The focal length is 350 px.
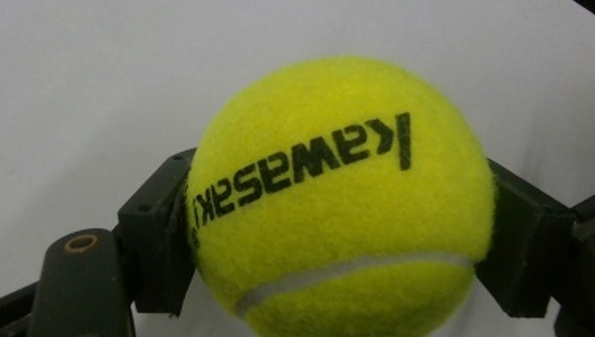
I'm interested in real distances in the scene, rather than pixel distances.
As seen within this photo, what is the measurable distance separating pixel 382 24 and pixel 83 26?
0.465 feet

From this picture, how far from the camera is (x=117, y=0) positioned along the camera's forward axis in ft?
0.476

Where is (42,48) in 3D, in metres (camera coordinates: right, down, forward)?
(-0.099, -0.046, 0.130)

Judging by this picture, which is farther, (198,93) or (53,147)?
(198,93)

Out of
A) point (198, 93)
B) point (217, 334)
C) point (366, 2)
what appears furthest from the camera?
point (366, 2)

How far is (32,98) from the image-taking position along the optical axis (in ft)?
0.406

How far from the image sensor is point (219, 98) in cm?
14.5

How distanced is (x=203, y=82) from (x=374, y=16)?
10.0 centimetres

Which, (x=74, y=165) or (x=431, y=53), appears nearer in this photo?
(x=74, y=165)

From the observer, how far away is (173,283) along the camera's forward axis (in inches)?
2.77

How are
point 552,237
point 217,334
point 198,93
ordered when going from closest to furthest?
point 552,237
point 217,334
point 198,93

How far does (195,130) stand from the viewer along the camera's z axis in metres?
0.138

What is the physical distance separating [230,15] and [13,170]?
0.351ft

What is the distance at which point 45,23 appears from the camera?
0.438 feet

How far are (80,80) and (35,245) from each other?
63mm

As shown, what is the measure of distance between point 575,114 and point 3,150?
0.281 metres

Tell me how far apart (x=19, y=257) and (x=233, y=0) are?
0.134m

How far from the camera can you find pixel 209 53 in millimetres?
150

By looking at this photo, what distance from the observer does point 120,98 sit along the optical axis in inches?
5.24

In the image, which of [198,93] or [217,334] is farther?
[198,93]

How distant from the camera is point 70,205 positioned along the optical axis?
117 mm

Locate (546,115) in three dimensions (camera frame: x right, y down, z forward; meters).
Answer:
(0.142, -0.030, 0.200)

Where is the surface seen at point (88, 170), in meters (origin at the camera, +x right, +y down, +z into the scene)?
(-0.075, 0.001, 0.122)
